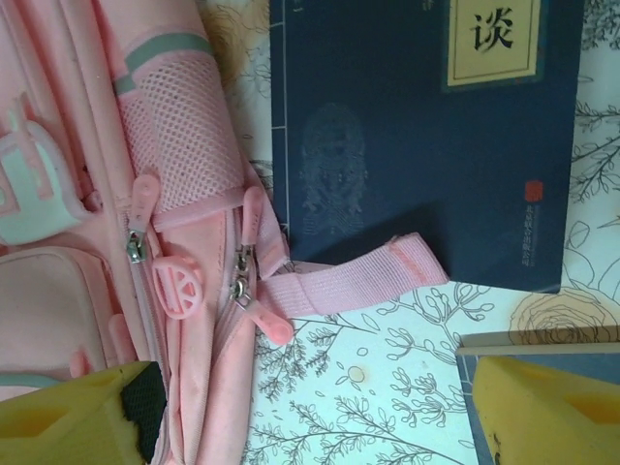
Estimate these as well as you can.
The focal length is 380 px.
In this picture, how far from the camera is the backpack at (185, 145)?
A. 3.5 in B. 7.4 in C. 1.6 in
B
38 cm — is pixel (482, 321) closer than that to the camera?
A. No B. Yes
B
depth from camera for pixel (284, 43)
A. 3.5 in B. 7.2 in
B
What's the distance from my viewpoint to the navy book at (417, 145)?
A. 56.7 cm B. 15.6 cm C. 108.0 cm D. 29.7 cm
B
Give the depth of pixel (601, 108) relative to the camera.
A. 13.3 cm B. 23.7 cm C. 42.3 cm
A
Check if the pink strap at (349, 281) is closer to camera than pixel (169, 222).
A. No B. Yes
B
